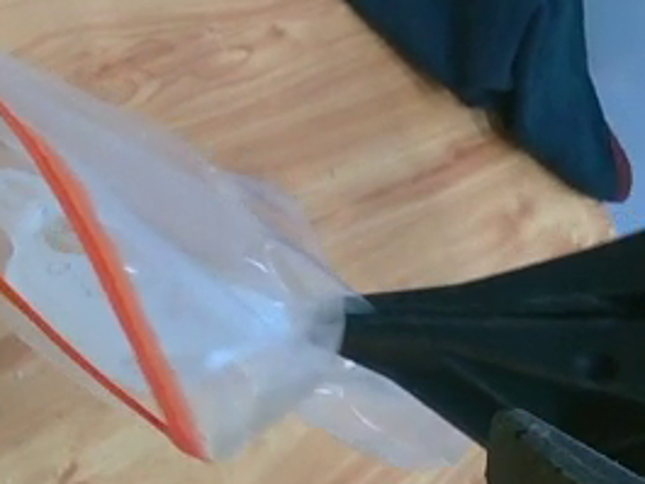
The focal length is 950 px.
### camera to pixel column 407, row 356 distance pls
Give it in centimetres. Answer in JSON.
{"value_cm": 26.5}

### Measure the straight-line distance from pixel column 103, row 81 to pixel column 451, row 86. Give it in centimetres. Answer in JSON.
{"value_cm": 25.1}

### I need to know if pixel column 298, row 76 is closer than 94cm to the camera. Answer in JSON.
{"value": true}

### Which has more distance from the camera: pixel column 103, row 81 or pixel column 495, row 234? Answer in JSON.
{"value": "pixel column 495, row 234"}

